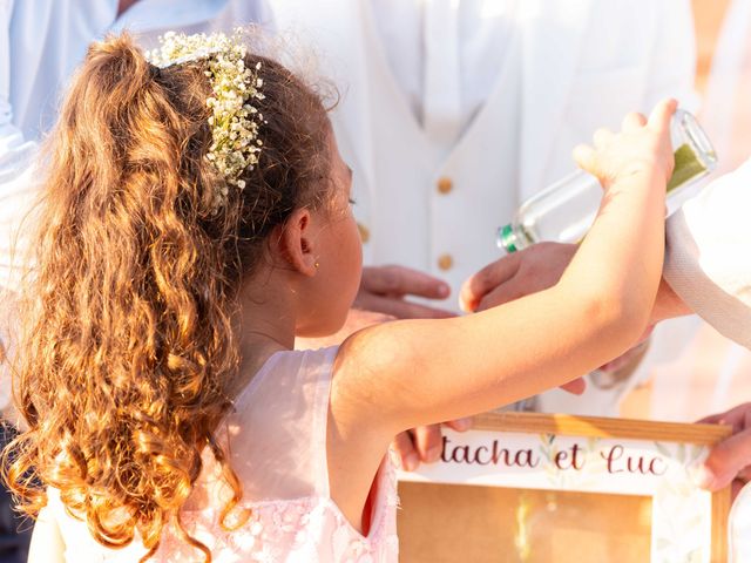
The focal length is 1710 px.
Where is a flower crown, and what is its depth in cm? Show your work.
Location: (222, 99)
Edges: (201, 33), (243, 188)
Size in the image = √((243 - 201)² + (188 - 33)²) = 161 px
Real size ≈ 11.1 cm
Depth = focal length × real size / size in the image = 1710 × 11.1 / 161 = 117.9 cm
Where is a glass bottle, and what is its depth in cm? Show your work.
Location: (586, 191)
Edges: (496, 241), (710, 142)
Size in the image = √((710 - 496)² + (241 - 142)²) = 236 px
Real size ≈ 21.6 cm
Depth = focal length × real size / size in the image = 1710 × 21.6 / 236 = 156.5 cm
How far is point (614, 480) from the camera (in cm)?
131.2
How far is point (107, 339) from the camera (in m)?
1.139
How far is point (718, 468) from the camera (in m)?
1.294
